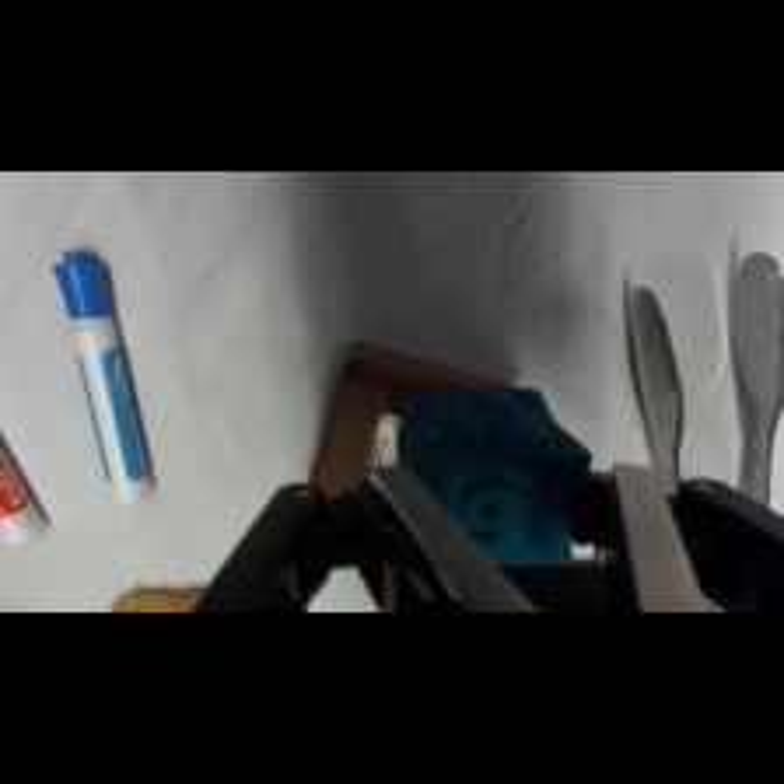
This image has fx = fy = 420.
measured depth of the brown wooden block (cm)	17.8
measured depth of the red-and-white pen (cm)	21.9
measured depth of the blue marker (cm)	19.7
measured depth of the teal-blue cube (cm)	11.6
